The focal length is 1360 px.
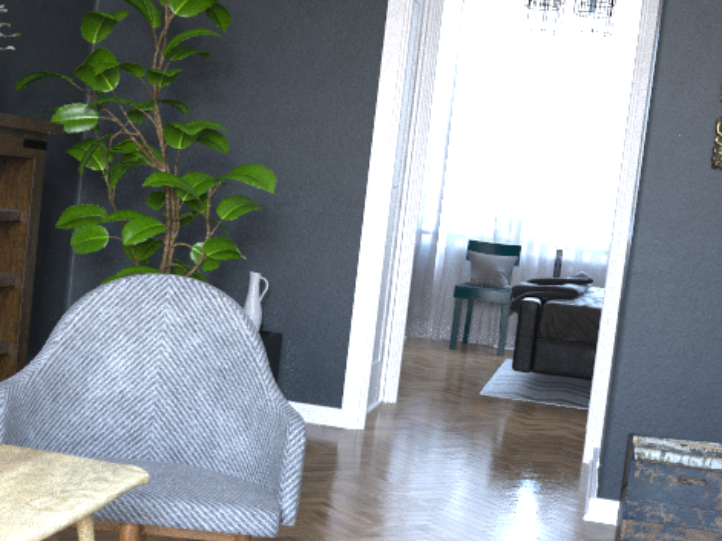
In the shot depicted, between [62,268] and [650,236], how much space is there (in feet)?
9.20

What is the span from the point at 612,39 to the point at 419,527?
6.69m

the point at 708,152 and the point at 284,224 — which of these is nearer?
the point at 708,152

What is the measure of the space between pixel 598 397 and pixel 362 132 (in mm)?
1544

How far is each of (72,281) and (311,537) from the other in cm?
265

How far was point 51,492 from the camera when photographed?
1.98 m

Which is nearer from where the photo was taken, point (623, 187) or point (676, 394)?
point (676, 394)

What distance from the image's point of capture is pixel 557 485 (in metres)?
5.31

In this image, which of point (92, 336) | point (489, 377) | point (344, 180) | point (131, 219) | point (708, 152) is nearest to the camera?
point (92, 336)

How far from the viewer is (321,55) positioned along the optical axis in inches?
238

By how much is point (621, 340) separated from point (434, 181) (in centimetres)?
593

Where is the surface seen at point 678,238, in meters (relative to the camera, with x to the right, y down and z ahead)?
(1.08, -0.11, 4.69)

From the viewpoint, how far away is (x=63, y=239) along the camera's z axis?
20.3 ft

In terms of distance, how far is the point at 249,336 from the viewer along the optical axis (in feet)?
9.59

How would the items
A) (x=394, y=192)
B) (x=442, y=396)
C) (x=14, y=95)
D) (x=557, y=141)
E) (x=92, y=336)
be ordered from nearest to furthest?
(x=92, y=336)
(x=14, y=95)
(x=394, y=192)
(x=442, y=396)
(x=557, y=141)

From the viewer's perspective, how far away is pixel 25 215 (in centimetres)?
478

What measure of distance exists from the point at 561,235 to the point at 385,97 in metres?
5.09

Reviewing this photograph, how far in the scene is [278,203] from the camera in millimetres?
6106

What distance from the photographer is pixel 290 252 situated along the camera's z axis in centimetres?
610

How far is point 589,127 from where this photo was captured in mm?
10328

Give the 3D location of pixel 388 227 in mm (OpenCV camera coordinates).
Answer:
(132, -206, 6600)

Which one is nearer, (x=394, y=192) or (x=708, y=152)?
(x=708, y=152)

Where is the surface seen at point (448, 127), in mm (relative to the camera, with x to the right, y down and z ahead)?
(666, -1090, 10501)
